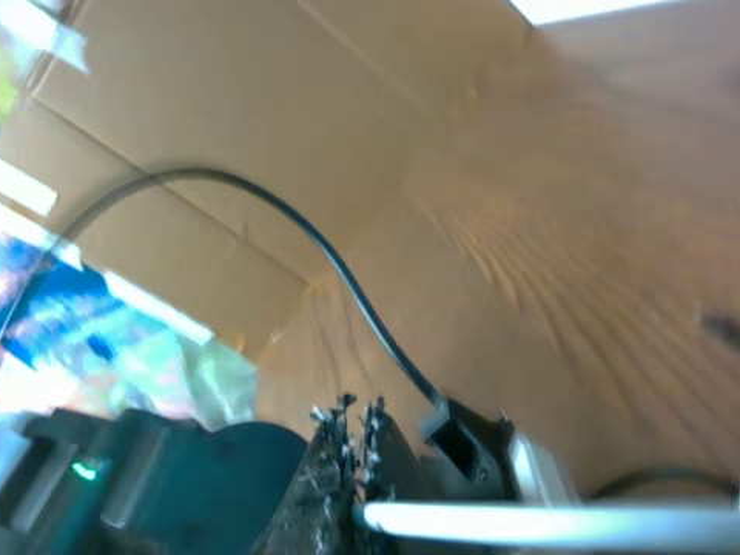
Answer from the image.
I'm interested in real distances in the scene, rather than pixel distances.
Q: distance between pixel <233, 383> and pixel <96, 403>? 29.2 centimeters
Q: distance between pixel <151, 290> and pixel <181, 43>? 44.5 centimeters
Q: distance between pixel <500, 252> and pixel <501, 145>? 21.2 centimeters
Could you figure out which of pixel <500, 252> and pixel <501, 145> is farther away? pixel <501, 145>
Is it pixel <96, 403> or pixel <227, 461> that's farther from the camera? pixel <96, 403>
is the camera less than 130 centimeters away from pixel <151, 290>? yes
